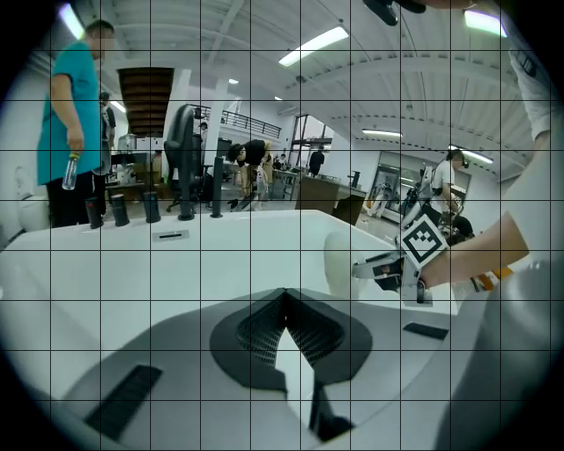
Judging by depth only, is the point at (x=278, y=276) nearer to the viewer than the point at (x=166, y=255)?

no

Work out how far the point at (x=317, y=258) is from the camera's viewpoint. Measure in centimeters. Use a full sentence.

The point at (x=317, y=258) sits 70.4 centimeters from the camera.

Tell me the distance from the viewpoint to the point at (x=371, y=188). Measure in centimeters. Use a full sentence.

The camera sees the point at (x=371, y=188) at a depth of 445.9 centimeters.

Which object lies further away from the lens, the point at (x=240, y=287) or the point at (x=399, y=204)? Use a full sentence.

Comparing the point at (x=240, y=287) with the point at (x=399, y=204), the object at greater depth is the point at (x=399, y=204).

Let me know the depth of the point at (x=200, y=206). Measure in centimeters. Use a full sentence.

The camera is separated from the point at (x=200, y=206) by 193.0 centimeters.

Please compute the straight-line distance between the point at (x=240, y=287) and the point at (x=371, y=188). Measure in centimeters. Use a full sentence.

A string stretched from the point at (x=240, y=287) to the point at (x=371, y=188) would measure 555.6 centimeters.

